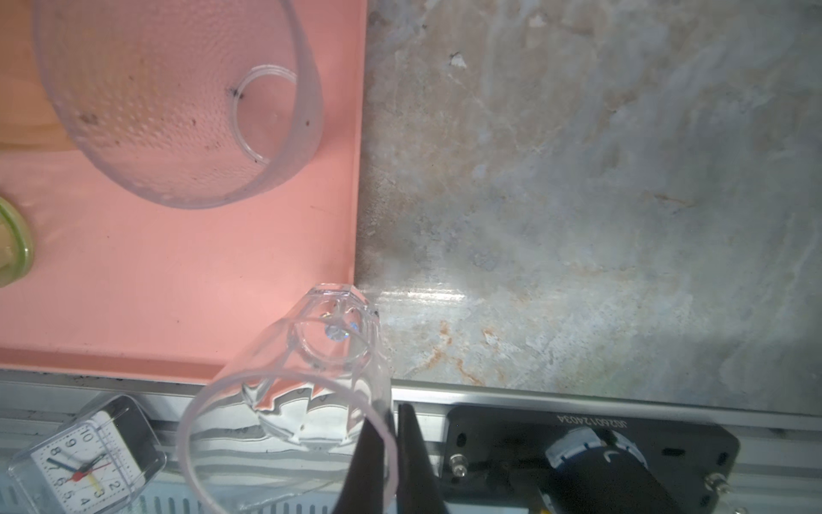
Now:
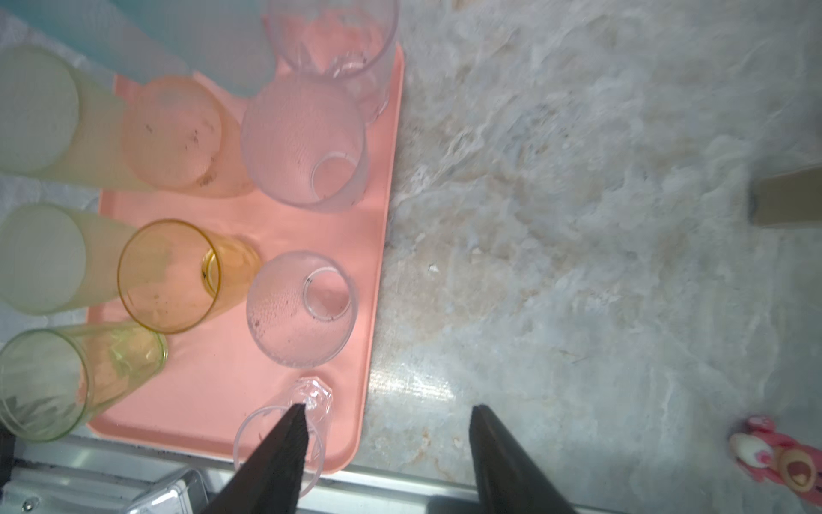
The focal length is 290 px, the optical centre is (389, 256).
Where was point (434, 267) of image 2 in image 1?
[460, 60]
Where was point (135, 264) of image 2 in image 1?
out of view
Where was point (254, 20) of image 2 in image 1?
out of view
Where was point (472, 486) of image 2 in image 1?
[507, 388]
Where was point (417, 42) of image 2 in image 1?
out of view
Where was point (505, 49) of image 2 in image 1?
out of view
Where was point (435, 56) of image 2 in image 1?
out of view
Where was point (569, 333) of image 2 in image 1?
[676, 167]
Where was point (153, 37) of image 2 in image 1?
out of view
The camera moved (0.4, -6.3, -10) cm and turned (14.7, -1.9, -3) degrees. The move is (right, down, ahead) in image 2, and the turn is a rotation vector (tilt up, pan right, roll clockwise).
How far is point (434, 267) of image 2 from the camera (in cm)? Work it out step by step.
Same point in image 1: (460, 60)
Lens distortion: small, but non-square pixels can throw off triangulation
Depth by eye ≈ 27.0 cm
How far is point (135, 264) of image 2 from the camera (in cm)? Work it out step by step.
Same point in image 1: out of view, so can't triangulate
Depth by eye ≈ 20.5 cm
